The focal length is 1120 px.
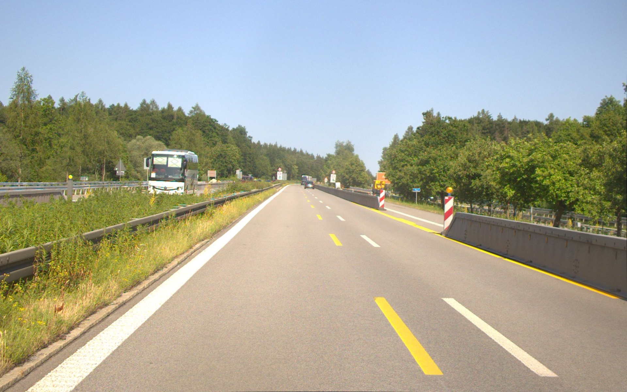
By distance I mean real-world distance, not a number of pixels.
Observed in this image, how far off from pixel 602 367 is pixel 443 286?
7367 mm

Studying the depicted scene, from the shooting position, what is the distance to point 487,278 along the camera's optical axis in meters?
18.6

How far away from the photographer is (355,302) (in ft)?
47.7

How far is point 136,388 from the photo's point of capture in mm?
8347

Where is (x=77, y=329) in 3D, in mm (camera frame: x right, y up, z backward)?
(-2201, -1286, -10551)

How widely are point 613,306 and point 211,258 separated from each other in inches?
362

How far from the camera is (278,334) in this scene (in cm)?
1145

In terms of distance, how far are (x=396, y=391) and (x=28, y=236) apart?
18.8 ft

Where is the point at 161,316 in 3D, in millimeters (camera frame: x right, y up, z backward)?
(-1707, -1397, -12702)

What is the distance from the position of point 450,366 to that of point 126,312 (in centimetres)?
470

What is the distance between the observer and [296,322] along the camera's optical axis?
12.4 metres

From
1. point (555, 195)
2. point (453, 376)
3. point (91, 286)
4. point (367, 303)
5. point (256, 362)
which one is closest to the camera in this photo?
point (453, 376)

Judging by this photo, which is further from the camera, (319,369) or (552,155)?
(552,155)

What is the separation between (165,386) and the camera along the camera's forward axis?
8.46 m

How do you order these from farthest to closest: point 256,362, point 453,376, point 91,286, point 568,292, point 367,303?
point 568,292
point 367,303
point 91,286
point 256,362
point 453,376

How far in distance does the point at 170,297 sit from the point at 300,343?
4.22 meters

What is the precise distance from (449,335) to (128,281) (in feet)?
16.0

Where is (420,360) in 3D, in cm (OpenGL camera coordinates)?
(96, -147, -985)

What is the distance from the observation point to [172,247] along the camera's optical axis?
19357 millimetres

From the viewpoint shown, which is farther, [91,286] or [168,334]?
[91,286]

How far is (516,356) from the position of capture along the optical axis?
10.1 meters

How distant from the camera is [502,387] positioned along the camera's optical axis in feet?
27.9

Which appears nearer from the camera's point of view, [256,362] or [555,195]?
[256,362]
